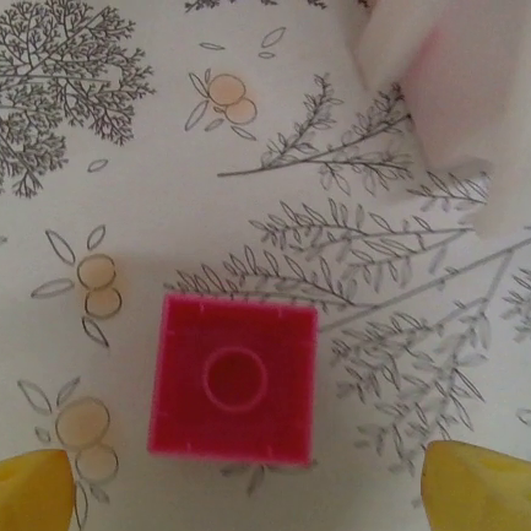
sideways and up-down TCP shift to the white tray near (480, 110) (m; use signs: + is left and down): [-0.050, -0.063]
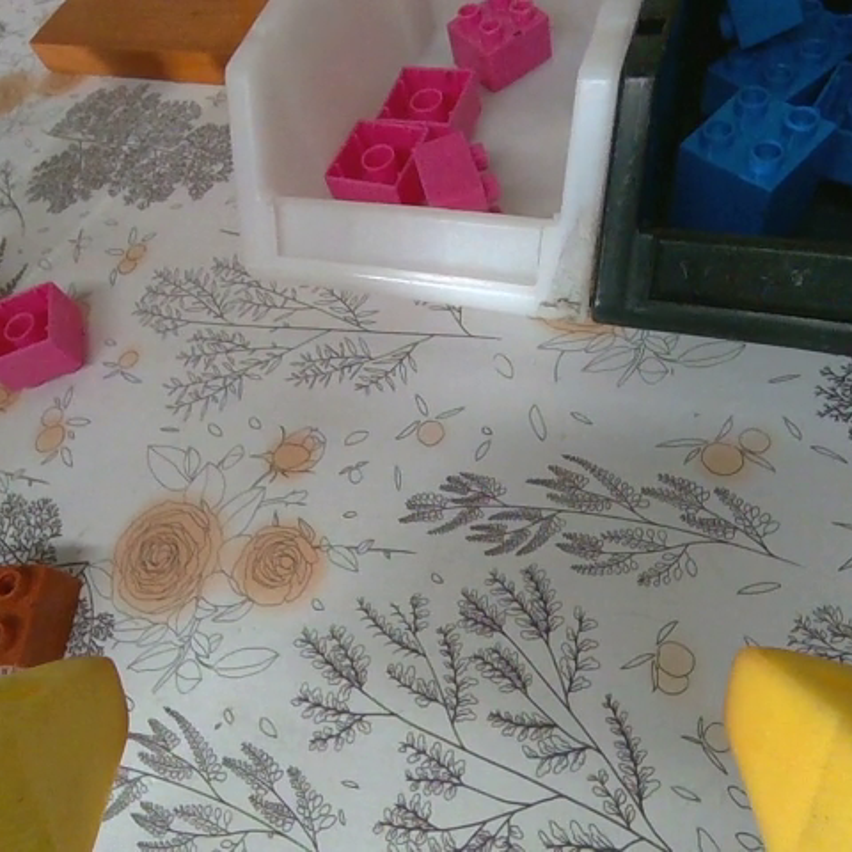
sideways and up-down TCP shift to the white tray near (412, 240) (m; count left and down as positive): [0.001, -0.032]
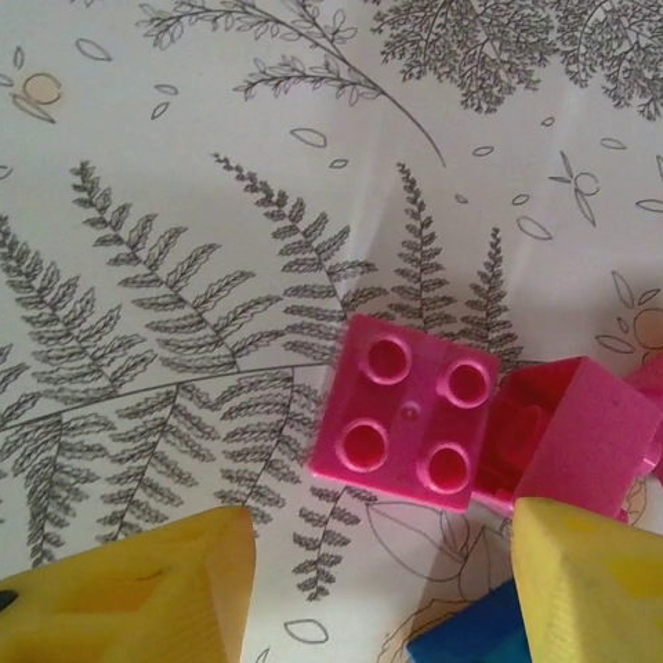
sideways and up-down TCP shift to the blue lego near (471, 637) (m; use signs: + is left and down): [-0.018, 0.032]
